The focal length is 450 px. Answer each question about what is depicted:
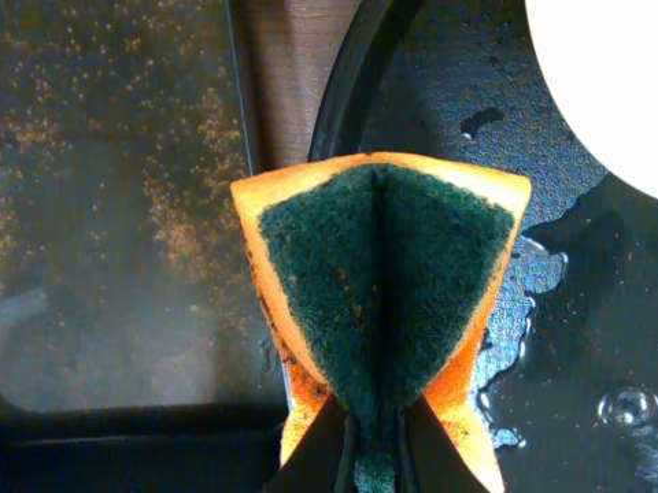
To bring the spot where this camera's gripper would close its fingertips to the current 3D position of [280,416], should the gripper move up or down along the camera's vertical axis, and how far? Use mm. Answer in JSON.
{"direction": "down", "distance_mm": 46}

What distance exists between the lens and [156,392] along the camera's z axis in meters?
0.216

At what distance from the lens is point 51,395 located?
0.731ft

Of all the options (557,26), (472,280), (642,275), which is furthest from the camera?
(642,275)

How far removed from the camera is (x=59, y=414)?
22.5 centimetres

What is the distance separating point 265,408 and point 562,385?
0.450ft

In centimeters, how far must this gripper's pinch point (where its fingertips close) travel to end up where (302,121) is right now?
11.7

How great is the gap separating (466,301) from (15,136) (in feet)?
0.642

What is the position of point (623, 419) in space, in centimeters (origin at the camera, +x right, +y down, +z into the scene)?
(13.6, 8.1, 19.2)

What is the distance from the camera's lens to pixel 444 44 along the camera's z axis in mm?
160

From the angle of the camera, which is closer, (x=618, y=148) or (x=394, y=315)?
(x=394, y=315)

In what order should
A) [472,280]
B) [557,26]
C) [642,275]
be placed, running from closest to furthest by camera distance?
[472,280]
[557,26]
[642,275]

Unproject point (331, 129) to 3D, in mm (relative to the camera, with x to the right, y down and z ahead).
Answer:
(1, -42, 162)

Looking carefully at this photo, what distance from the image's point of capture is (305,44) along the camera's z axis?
0.550 feet

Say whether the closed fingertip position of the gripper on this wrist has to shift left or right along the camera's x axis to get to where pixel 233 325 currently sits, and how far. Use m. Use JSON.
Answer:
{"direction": "left", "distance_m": 0.051}

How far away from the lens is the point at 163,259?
0.648 ft

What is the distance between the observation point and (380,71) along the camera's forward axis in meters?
0.163

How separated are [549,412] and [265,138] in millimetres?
174

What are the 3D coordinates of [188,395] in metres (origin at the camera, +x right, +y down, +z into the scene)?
(-0.065, 0.069, 0.214)

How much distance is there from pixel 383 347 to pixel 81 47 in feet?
0.560

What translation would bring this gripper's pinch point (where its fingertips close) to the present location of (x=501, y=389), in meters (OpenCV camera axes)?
(0.069, 0.031, 0.100)

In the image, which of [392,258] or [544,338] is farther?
[544,338]

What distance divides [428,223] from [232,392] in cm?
16.5

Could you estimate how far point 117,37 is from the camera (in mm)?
175

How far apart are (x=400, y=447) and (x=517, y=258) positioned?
0.436 ft

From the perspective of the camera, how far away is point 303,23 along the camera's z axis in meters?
0.166
